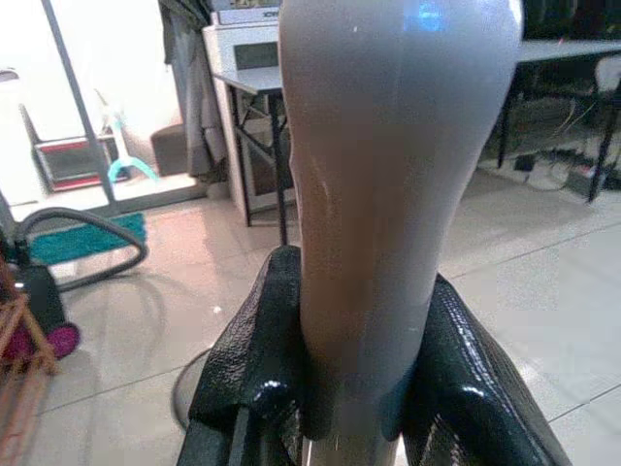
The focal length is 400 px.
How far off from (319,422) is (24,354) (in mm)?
1230

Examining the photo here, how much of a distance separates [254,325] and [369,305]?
0.063ft

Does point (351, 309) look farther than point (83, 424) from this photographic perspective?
No

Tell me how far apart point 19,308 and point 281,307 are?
1.127 meters

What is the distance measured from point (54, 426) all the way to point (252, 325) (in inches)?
44.72

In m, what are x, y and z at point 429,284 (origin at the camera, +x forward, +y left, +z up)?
(0.057, -0.017, -0.008)

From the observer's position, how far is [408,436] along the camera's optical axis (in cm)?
6.6

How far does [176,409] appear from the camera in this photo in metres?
0.678

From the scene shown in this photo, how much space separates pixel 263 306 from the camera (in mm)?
66

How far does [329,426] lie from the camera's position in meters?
0.068

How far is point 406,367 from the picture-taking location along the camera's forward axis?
0.197 feet

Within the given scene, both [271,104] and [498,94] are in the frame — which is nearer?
[498,94]

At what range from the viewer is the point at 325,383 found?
0.207ft

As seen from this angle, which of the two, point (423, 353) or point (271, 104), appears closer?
point (423, 353)

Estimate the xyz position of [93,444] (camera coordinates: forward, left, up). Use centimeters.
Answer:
(88.0, 49.1, -47.6)

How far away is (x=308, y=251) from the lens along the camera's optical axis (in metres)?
0.057

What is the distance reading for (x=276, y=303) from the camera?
6.5 centimetres
